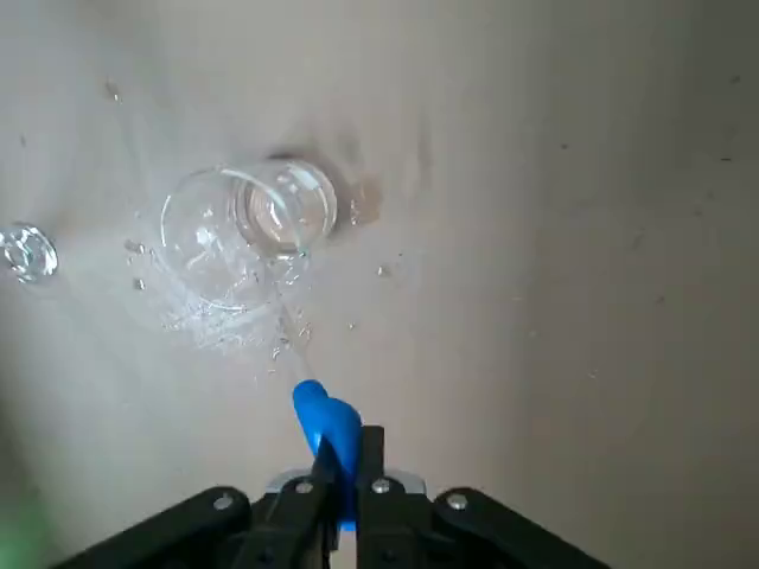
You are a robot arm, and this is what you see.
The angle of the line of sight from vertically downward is 21°.
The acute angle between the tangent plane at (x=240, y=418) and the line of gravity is 90°.
